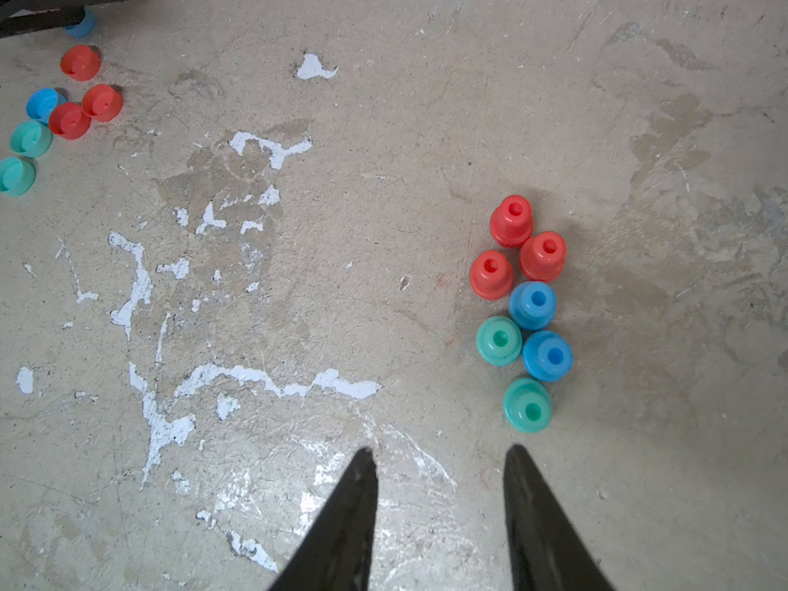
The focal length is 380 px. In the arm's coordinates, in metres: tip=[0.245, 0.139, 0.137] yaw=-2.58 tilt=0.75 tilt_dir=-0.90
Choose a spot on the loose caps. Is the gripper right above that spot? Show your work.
Loose caps: pixel (68, 121)
Going straight down, the gripper lands at: (459, 415)
Error right in the picture ≈ -0.297 m
Error up in the picture ≈ 0.189 m
Picture right, in the arm's axes = (cos(yaw), sin(yaw)) = (cos(-2.58), sin(-2.58)) = (-0.846, -0.533)
Picture up, in the arm's axes = (-sin(yaw), cos(yaw)) = (0.533, -0.846)
Move = error right × picture right + error up × picture up = -0.297 × (-0.846, -0.533) + 0.189 × (0.533, -0.846) = (0.352, -0.002) m
Target = tip + move = (0.245, 0.139) + (0.352, -0.002) = (0.597, 0.137) m
Distance to move = √(0.352² + (-0.002)²) = 0.352 m
Lined up (within 0.02 m)? 0.352 ≥ 0.02, so no
